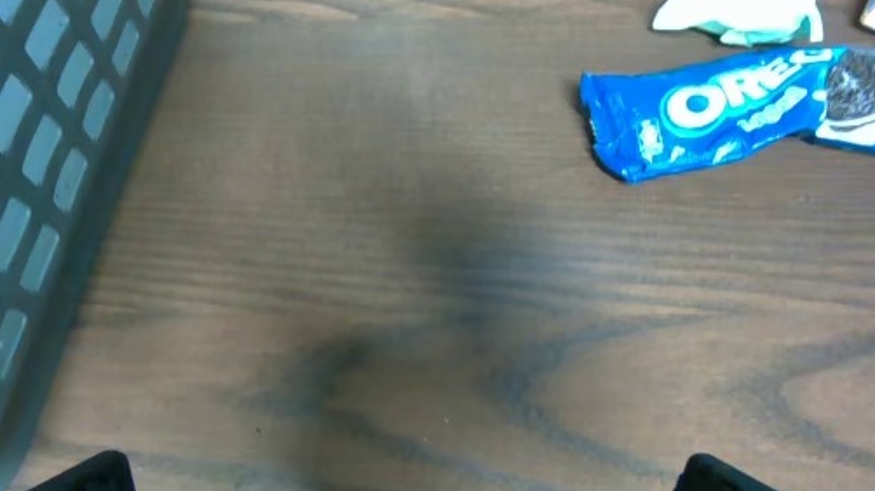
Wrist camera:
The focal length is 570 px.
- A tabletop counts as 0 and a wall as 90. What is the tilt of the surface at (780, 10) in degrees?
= 28
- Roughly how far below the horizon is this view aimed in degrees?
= 66
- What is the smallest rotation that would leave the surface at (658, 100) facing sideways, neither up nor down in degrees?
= 82
